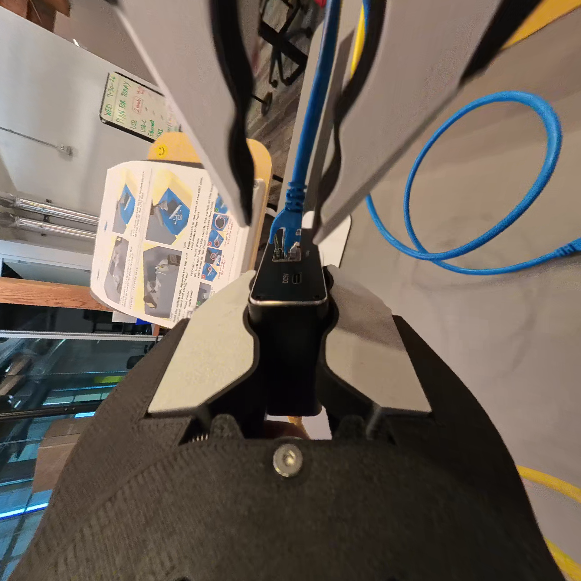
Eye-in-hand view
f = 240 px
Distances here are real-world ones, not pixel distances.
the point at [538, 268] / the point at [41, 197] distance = 4.944 meters.
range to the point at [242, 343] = 0.080 meters.
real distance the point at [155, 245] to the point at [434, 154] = 0.461 meters.
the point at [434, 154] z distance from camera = 0.324 meters.
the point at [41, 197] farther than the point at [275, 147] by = 0.827 meters.
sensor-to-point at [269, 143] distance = 2.636 meters.
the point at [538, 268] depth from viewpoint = 0.225 meters.
